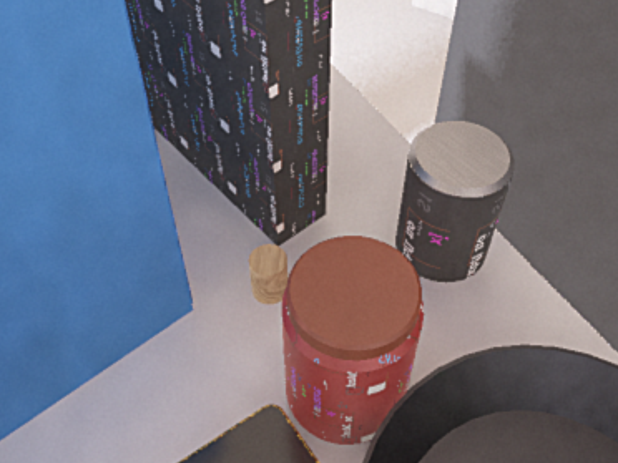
Pick the farther one: the jar at (x=349, y=336) or the cylinder at (x=268, y=272). -> The cylinder.
Distance, the jar at (x=349, y=336) to the point at (x=120, y=277) (inches)? -> About 6.3 inches.
Camera-to-point at (x=168, y=100) range (inches)? -> About 22.7 inches.
Can you estimate how far the can at (x=452, y=199) is from the box at (x=221, y=12) (inches)? -> About 7.6 inches.
The box at (x=221, y=12): less than 8.7 inches from camera? (Y/N) -> N.
Need depth of the can at (x=452, y=199) from the camera. Measure in inches. -> About 18.0 inches.
How far apart are the point at (x=351, y=389) and the cylinder at (x=268, y=272) in real space, point to point (inches)? -> About 5.2 inches.
